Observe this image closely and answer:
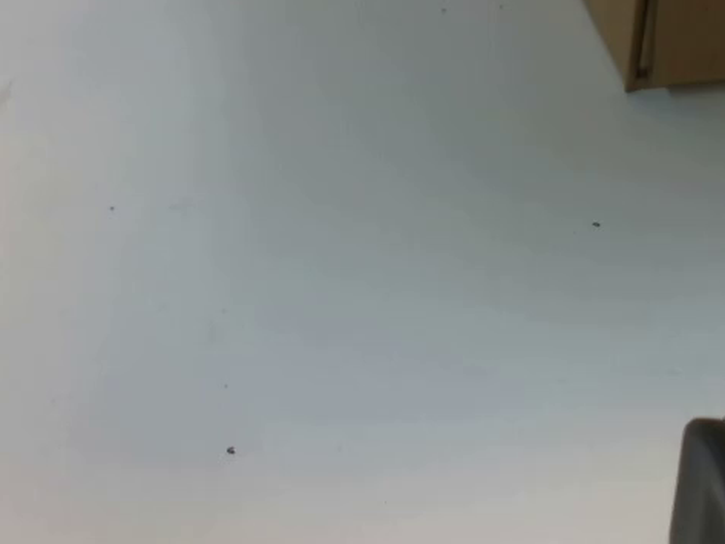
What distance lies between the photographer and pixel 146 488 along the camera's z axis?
313 millimetres

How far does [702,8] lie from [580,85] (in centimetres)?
7.0

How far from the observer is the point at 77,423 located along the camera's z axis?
0.34 metres

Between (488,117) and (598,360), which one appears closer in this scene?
(598,360)

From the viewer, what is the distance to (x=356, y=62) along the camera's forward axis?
1.677 ft

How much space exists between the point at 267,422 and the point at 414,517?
6.5 cm

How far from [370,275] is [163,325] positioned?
0.08m

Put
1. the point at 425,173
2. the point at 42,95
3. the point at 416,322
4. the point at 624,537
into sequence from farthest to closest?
the point at 42,95 → the point at 425,173 → the point at 416,322 → the point at 624,537

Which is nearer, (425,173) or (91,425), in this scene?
(91,425)

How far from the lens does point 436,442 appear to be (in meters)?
0.31

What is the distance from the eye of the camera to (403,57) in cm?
51.1

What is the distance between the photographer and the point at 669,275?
357 millimetres

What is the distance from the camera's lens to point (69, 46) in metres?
0.56

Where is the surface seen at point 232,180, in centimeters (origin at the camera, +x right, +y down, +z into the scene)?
(-6.1, -4.3, 43.9)

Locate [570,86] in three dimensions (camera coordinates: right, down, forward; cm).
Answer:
(10.6, -9.4, 47.3)

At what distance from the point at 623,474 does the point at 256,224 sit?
0.19 meters

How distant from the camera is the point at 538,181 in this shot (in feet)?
1.36

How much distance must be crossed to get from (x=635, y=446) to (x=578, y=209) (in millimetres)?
125

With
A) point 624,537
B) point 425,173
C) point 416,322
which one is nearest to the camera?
point 624,537

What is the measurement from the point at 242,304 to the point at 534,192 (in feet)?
0.45

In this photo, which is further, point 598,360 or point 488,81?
point 488,81

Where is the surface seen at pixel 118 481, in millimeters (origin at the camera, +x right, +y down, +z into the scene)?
(-81, 70, 317)

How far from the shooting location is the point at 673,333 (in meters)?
0.34
